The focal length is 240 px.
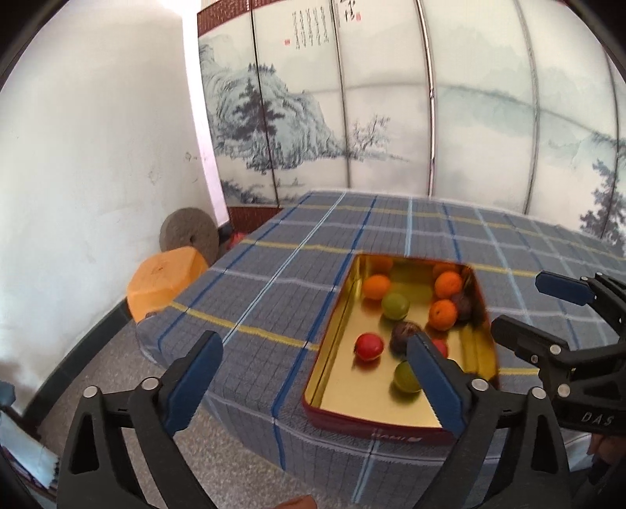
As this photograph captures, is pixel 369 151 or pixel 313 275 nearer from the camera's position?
pixel 313 275

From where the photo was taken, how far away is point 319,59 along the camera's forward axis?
0.92m

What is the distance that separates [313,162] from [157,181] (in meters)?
1.01

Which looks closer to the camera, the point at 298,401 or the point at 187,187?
the point at 298,401

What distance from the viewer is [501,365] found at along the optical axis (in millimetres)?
201

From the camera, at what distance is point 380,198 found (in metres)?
0.68

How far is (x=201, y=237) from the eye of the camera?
5.098 ft

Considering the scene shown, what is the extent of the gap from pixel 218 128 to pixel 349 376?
1694mm

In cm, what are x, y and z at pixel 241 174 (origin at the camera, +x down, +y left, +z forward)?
(-62.5, 49.9, 152.4)

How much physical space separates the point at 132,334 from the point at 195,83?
171.3cm

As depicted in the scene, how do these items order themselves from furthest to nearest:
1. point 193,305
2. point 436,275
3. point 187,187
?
1. point 187,187
2. point 193,305
3. point 436,275

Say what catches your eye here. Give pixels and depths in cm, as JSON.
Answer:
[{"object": "orange stool", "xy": [164, 280], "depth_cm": 70.6}, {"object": "round millstone", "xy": [190, 239], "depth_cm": 147.4}, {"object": "blue-grey plaid cloth", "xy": [297, 251], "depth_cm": 45.9}, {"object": "painted folding screen", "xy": [391, 98], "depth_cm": 84.5}]

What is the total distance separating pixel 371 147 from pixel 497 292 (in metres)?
0.99

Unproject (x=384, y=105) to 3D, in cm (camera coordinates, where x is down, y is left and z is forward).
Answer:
(-73.1, -32.1, 89.3)

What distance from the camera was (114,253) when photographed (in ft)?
3.46

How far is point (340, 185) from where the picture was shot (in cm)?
131.3

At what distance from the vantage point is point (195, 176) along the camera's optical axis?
1525mm

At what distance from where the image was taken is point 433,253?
1.344 feet
